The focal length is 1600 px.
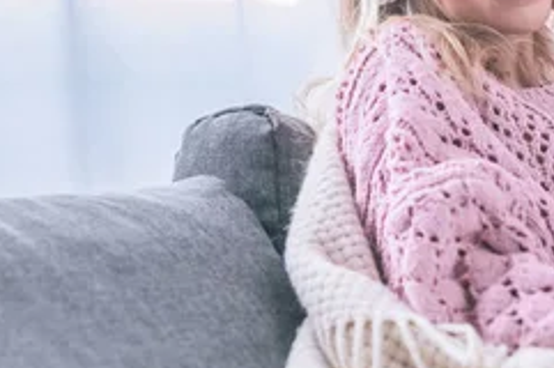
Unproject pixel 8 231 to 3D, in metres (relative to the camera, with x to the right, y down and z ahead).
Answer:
(-0.19, 0.03, 1.14)

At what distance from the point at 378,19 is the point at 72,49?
0.35 m

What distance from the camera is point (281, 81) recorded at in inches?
71.8

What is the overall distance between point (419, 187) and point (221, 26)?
2.16ft

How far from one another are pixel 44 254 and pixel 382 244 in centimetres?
25

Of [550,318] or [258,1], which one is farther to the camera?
[258,1]

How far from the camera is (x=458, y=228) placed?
3.81ft

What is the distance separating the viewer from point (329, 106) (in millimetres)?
1493

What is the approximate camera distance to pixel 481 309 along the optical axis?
3.76 ft

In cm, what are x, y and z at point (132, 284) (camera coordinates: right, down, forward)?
(-10, 7, 116)

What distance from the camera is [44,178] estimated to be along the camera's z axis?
165cm

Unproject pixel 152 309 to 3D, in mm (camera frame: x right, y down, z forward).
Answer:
(-87, 88, 1153)

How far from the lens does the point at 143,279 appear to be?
1172mm

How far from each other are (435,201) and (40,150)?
1.99 ft

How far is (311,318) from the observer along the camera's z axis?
3.92ft

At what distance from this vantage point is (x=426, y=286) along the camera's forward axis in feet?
3.74

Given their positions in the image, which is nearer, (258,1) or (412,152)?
(412,152)

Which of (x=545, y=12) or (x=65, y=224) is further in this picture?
(x=545, y=12)

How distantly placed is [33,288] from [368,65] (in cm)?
38

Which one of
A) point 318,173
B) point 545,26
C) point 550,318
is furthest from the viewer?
point 545,26

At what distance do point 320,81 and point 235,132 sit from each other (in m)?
0.20

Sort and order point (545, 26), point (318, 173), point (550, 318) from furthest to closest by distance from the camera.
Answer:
point (545, 26)
point (318, 173)
point (550, 318)

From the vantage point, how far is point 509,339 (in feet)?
3.62
